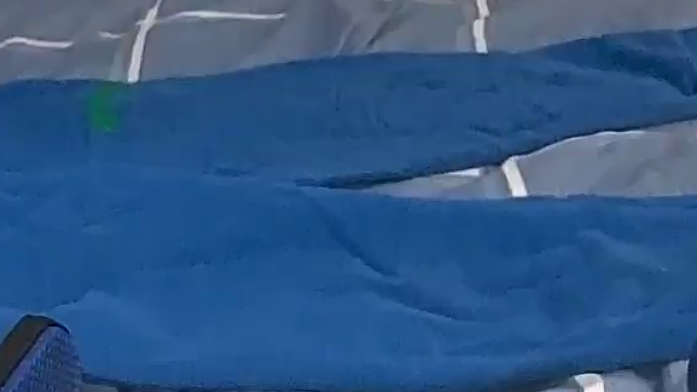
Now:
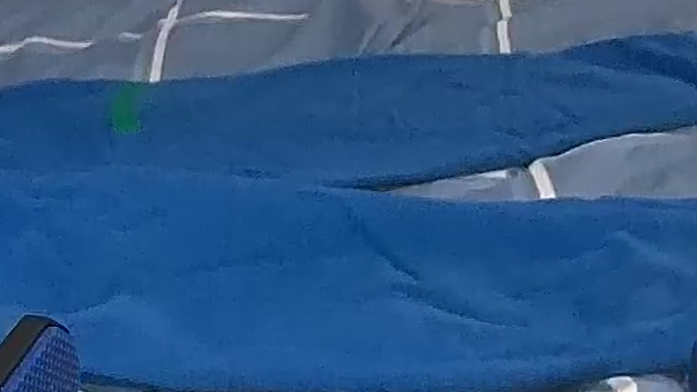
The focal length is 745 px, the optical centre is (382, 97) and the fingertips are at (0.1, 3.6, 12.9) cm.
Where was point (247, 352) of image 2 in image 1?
[220, 349]
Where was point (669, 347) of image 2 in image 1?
[639, 343]
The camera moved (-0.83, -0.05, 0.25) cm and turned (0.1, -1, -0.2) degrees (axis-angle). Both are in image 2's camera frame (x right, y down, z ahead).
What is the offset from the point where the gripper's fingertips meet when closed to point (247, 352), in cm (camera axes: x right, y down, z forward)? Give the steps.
Match in image 1: (220, 349)
Lens distortion: too large to triangulate
Estimated depth ≈ 30.4 cm
Right of the camera ≈ -5.8 cm
Down from the camera ≈ 11.0 cm
Offset = (right, down, depth) - fingertips = (-5.8, 11.0, 30.4) - (0.1, 3.6, 12.9) = (-5.9, 7.4, 17.5) cm
Would closing now pinch that exact spot? no
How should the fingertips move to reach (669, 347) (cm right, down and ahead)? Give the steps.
Match in image 1: (639, 343)
Lens distortion: too large to triangulate
Estimated depth ≈ 27.3 cm
Right of the camera ≈ 11.6 cm
Down from the camera ≈ 10.1 cm
Offset = (right, down, depth) - fingertips = (11.6, 10.1, 27.3) - (0.1, 3.6, 12.9) = (11.5, 6.5, 14.4) cm
Would closing now pinch that exact spot? no
